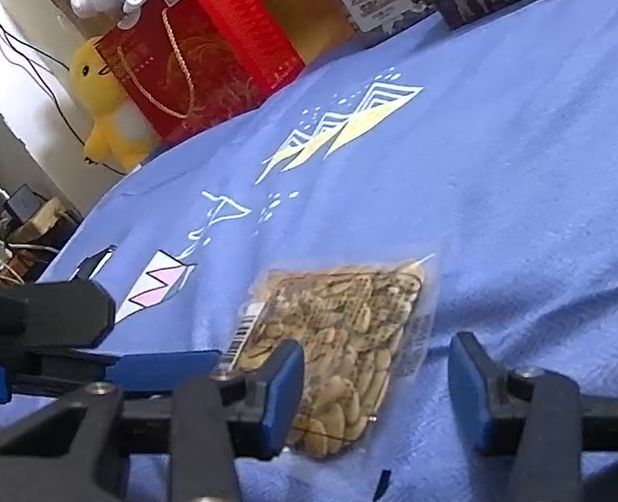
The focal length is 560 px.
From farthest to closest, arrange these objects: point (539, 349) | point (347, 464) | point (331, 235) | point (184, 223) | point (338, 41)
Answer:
1. point (338, 41)
2. point (184, 223)
3. point (331, 235)
4. point (347, 464)
5. point (539, 349)

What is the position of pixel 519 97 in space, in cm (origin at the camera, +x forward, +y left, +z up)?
(23.9, -9.6, 7.1)

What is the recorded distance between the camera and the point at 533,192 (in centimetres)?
18.5

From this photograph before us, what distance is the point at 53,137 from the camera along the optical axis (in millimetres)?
970

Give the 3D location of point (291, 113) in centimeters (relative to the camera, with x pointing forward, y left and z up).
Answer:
(49.1, 1.7, 12.2)

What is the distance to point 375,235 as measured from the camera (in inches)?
9.30

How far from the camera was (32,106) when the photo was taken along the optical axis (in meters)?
0.948

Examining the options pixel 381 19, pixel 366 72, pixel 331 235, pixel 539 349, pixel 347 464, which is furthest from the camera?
pixel 381 19

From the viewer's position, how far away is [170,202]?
1.705ft

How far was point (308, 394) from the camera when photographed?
0.179 metres

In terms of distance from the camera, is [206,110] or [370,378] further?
[206,110]

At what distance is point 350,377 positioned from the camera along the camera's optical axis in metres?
0.175

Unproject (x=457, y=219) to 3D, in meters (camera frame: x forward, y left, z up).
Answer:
(0.205, -0.055, 0.012)

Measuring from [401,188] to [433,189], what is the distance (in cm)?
2.2

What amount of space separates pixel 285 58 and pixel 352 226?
48.9 centimetres

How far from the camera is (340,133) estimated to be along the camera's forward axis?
358mm

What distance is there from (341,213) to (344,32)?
1.585ft

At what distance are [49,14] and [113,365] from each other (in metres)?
0.897

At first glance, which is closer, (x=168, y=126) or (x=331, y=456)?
(x=331, y=456)

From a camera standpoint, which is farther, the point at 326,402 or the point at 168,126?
the point at 168,126

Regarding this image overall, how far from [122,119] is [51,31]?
318mm

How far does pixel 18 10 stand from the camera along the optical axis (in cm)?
89.8

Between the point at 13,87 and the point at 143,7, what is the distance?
18.19 inches
